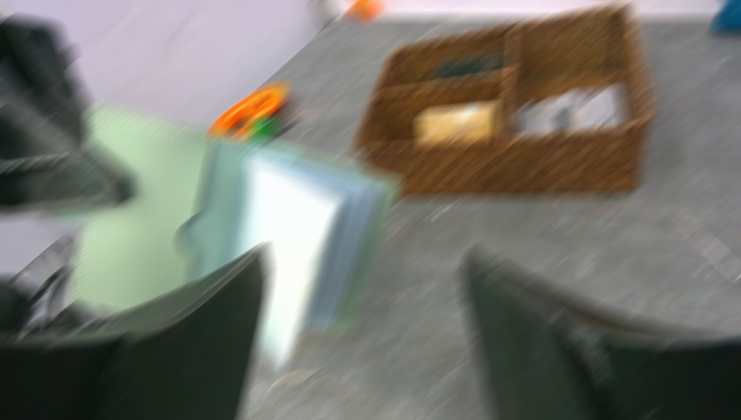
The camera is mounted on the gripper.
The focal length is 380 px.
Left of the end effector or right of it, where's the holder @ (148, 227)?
left
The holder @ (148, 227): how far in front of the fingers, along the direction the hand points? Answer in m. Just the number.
0.028
